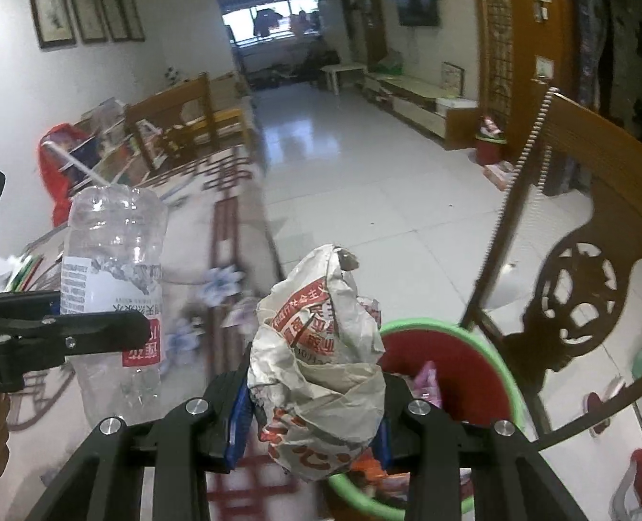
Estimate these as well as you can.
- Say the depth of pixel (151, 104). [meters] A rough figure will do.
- 0.97 meters
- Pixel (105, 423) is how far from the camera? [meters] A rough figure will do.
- 0.06 meters
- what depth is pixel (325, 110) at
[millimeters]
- 3302 millimeters
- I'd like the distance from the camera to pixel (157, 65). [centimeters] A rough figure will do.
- 237 centimeters
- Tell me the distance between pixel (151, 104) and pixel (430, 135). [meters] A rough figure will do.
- 2.29 meters
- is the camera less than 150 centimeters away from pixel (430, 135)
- No
